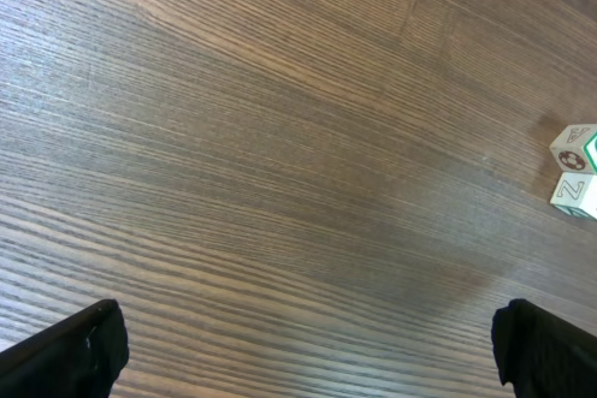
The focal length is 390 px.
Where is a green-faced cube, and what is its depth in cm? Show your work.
Location: (584, 149)
Endpoints: (583, 124), (583, 172)
Size in the image = 172 - 124 = 48 px
True size ≈ 3.9 cm
Distance = focal length · true size / size in the image = 390 · 3.9 / 48 = 31.7 cm
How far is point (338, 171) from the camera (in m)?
0.27
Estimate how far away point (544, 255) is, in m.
0.34
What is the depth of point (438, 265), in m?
0.31
